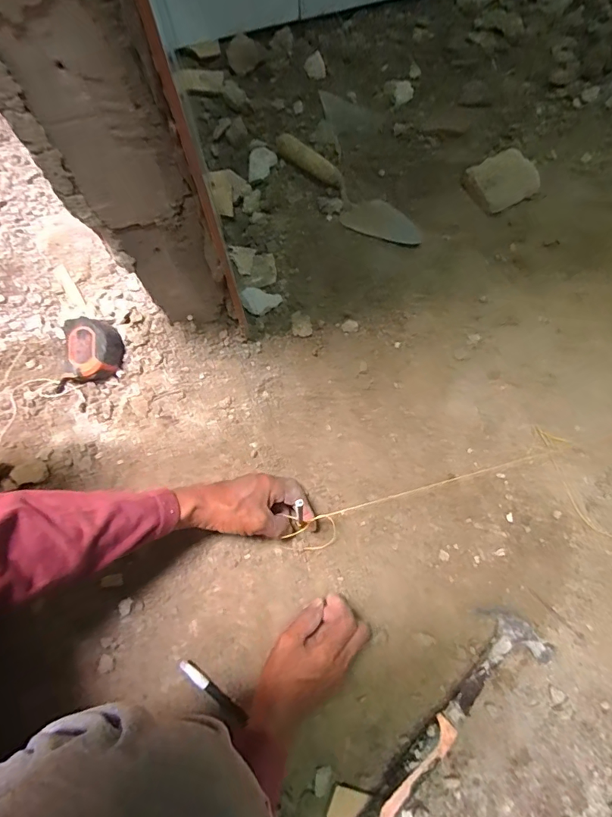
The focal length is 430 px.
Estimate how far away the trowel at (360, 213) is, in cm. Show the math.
Edge pixels: (275, 143), (419, 245)
Physical size: about 29.8 cm
Size in pixels = sqrt((419 - 275)^2 + (245 - 143)^2) = 176 px
Depth = focal length * physical size / size in pixels = 430 * 29.8 / 176 = 72.8 cm
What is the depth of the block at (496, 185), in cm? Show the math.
Edge pixels: (470, 196), (534, 165)
Physical size: about 12.7 cm
Size in pixels = sqrt((534 - 470)^2 + (196 - 165)^2) = 71 px
Depth = focal length * physical size / size in pixels = 430 * 12.7 / 71 = 76.9 cm
